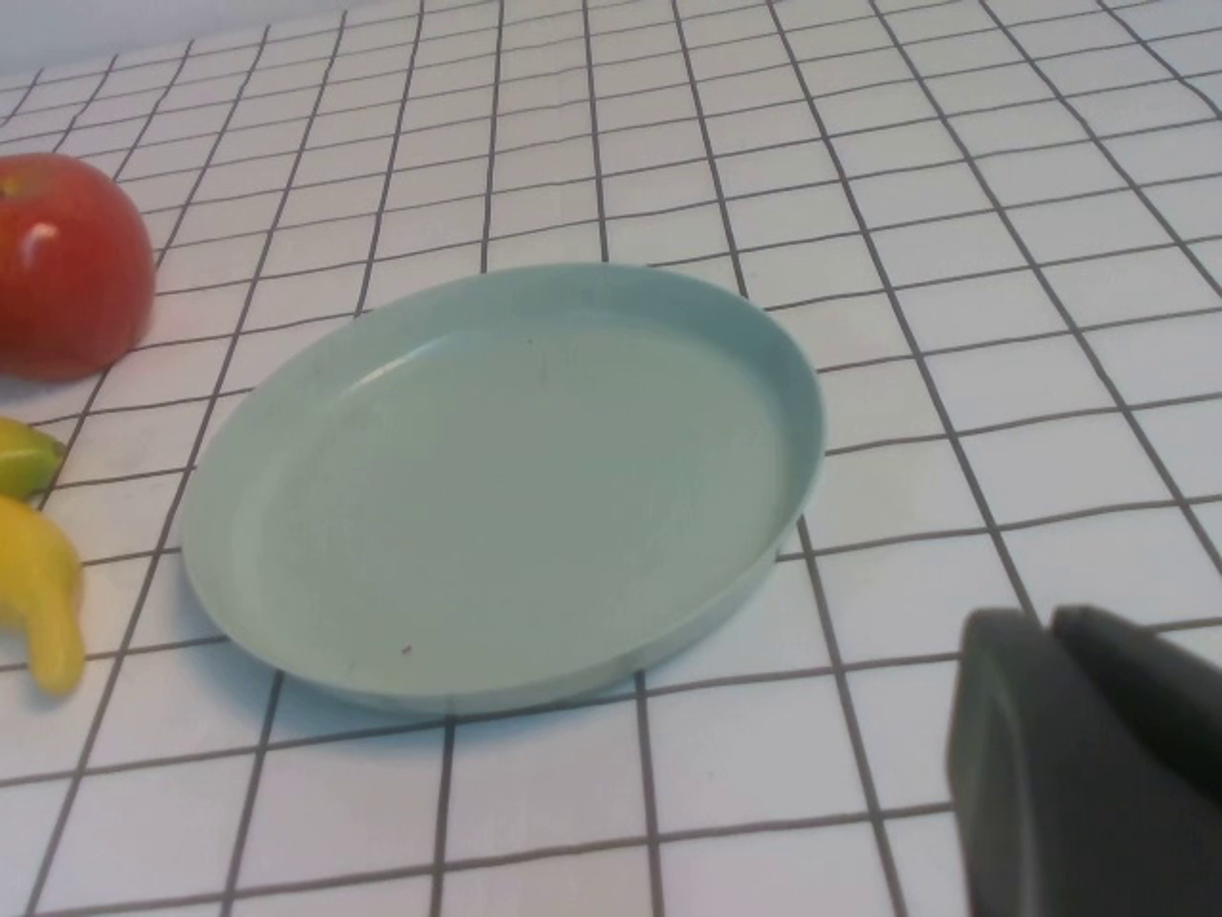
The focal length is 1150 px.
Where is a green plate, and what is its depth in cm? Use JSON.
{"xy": [510, 488], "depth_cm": 36.9}
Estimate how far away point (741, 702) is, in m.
0.30
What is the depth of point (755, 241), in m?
0.47
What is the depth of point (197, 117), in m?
0.66
